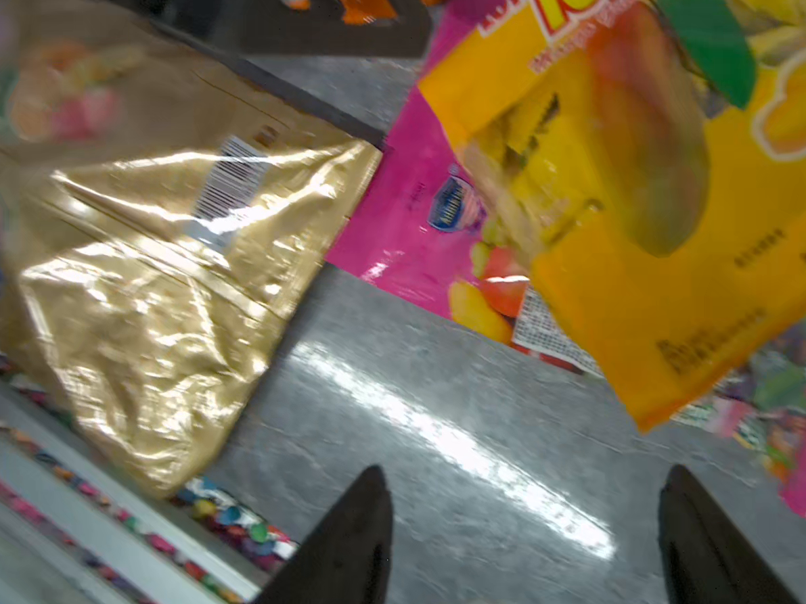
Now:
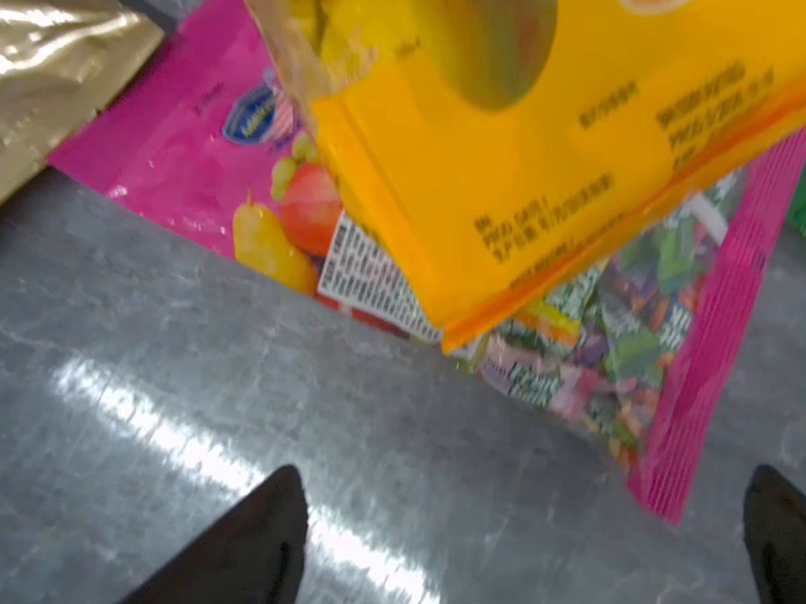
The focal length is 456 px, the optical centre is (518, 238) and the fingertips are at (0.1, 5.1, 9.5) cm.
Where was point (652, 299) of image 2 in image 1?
[796, 339]
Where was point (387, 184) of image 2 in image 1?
[588, 313]
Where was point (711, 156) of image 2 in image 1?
out of view
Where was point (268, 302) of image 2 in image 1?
[473, 344]
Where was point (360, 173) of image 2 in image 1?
[569, 305]
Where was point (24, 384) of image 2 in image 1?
[332, 406]
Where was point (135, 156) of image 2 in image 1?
[374, 247]
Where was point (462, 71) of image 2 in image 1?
[635, 227]
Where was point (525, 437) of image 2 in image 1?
[683, 446]
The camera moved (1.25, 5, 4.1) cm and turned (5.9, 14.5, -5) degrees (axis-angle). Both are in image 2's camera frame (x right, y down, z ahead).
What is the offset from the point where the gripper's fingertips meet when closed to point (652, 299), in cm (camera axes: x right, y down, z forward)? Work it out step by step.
In image 1: (796, 339)
Lens distortion: small
Corrected for the turn = (796, 339) rotated by (-5.9, -14.5, 5) degrees = (651, 393)
Parallax in y = 393 - 299 = 94 px
Pixels from centre = 393 - 238 = 155 px
Depth = (focal length * move down - pixels from centre * move ahead) / parallax = (456 * 5 - 155 * 4.1) / 94 = (2280 - 635.5) / 94 = 1644.5 / 94 = 17.5 cm
Right of the camera = (x - centre x) * depth / focal length = (652 - 518) * 17.5 / 456 = 5.1 cm
Down from the camera = (y - centre y) * depth / focal length = (299 - 238) * 17.5 / 456 = 2.3 cm
From the fingertips = (right, down, depth) - fingertips = (5.1, 2.3, 17.5) - (0.1, 5.1, 9.5) = (5.0, -2.8, 8.0) cm
Between the fingers? no
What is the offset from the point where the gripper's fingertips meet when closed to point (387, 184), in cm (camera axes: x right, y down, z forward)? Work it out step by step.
In image 1: (588, 313)
Lens distortion: small
Corrected for the turn = (588, 313) rotated by (-5.9, -14.5, 5) degrees = (463, 363)
Parallax in y = 363 - 184 = 179 px
Pixels from centre = 363 - 238 = 125 px
Depth = (focal length * move down - pixels from centre * move ahead) / parallax = (456 * 5 - 125 * 4.1) / 179 = (2280 - 512.5) / 179 = 1767.5 / 179 = 9.9 cm
Right of the camera = (x - centre x) * depth / focal length = (387 - 518) * 9.9 / 456 = -2.8 cm
Down from the camera = (y - centre y) * depth / focal length = (184 - 238) * 9.9 / 456 = -1.2 cm
From the fingertips = (right, down, depth) - fingertips = (-2.8, -1.2, 9.9) - (0.1, 5.1, 9.5) = (-2.9, -6.3, 0.4) cm
Between the fingers? no
